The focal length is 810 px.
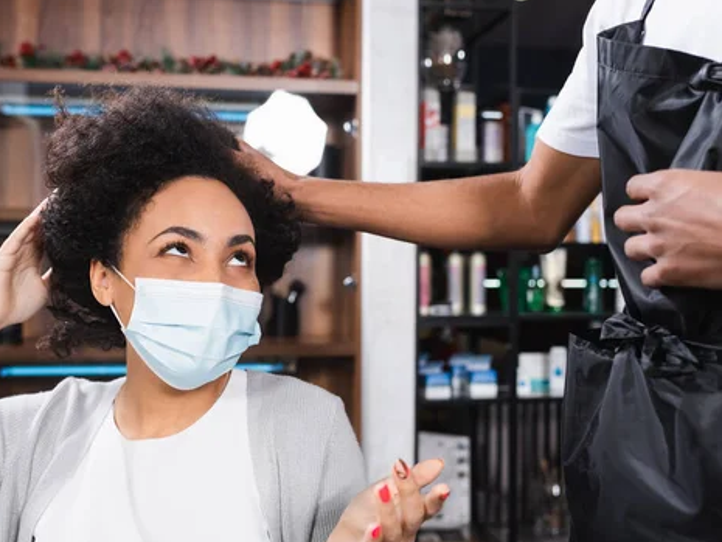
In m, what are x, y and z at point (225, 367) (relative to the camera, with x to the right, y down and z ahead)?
(-0.23, 0.16, 1.37)

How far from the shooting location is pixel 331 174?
3.06m

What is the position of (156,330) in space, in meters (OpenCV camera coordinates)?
(-0.34, 0.10, 1.33)

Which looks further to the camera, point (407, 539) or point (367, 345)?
point (367, 345)

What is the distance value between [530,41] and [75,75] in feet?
11.0

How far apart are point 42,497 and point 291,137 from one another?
1.75 m

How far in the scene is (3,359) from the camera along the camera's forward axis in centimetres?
296

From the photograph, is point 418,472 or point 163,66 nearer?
point 418,472

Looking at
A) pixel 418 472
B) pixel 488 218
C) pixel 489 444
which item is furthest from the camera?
pixel 489 444

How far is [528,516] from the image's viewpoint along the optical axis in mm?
3549

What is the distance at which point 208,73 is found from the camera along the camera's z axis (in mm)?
3014

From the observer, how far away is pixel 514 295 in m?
3.20

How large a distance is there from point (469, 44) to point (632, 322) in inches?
104

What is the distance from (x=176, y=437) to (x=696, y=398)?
2.83ft

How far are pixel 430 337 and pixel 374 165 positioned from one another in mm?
849

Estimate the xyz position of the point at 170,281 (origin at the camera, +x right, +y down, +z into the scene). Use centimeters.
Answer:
(-32, 2, 133)

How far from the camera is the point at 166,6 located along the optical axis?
332 cm

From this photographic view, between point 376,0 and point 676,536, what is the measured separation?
2520 mm

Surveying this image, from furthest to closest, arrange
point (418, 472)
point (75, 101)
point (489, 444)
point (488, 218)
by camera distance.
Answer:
point (489, 444)
point (75, 101)
point (488, 218)
point (418, 472)

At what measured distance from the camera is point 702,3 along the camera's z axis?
0.93 meters

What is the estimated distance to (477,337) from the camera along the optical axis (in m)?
3.40

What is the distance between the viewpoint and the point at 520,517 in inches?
140

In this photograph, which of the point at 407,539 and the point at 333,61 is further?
the point at 333,61
